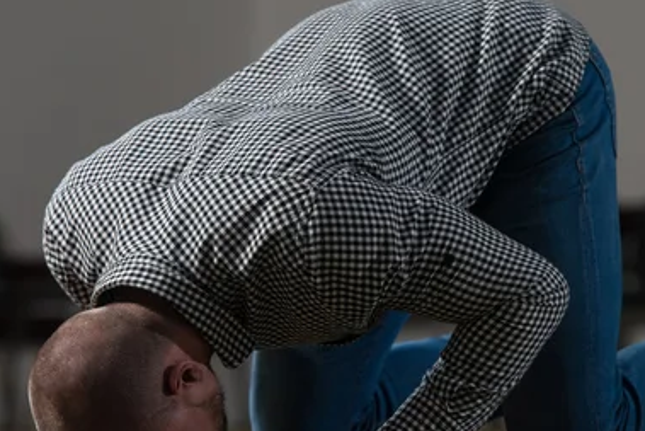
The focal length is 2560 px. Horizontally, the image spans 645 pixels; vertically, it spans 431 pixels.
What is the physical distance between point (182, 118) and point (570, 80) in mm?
590

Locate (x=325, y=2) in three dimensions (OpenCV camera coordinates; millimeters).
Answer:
(15, -940, 11300)

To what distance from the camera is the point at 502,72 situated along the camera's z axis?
320cm

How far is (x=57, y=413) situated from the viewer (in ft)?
8.68

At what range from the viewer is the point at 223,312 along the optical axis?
2755 millimetres

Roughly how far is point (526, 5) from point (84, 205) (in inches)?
29.8

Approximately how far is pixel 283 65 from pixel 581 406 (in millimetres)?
576

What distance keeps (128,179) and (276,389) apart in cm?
77

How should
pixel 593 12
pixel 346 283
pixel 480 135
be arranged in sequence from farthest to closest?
pixel 593 12 > pixel 480 135 > pixel 346 283

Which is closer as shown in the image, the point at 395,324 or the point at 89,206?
the point at 89,206

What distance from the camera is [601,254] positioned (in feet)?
10.9

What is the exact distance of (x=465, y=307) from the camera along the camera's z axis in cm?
284

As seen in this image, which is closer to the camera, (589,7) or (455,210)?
(455,210)

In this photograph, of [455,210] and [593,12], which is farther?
[593,12]

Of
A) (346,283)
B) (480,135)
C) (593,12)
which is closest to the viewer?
(346,283)

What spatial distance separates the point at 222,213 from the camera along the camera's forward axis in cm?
266

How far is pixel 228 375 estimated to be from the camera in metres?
10.8

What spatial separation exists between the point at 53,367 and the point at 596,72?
1.10 meters

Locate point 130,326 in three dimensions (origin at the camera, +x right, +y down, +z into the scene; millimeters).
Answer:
(-199, 114, 2644)

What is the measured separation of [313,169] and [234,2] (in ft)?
30.0

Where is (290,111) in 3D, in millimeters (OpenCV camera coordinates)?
(-37, -117, 2893)

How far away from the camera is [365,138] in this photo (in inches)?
111

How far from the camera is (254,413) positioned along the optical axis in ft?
11.9
